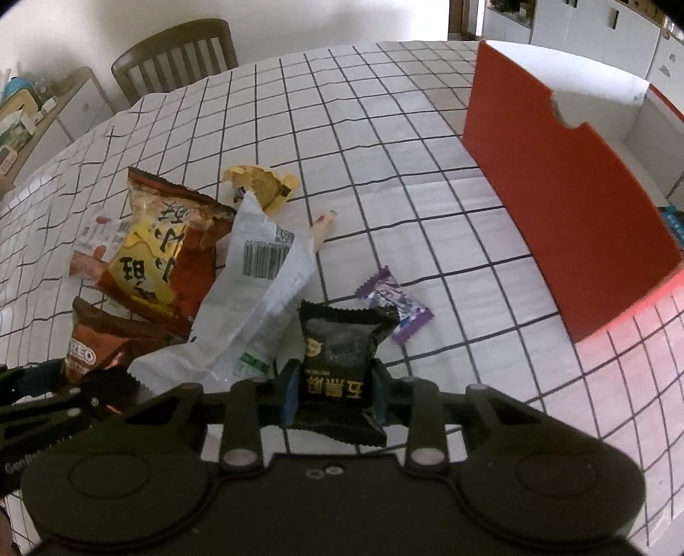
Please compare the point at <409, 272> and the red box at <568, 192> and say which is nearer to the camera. red box at <568, 192>
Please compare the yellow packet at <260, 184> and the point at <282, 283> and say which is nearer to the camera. point at <282, 283>
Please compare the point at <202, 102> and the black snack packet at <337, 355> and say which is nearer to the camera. black snack packet at <337, 355>
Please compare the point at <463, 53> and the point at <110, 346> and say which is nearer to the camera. point at <110, 346>
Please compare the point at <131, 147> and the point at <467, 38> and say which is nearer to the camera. point at <131, 147>
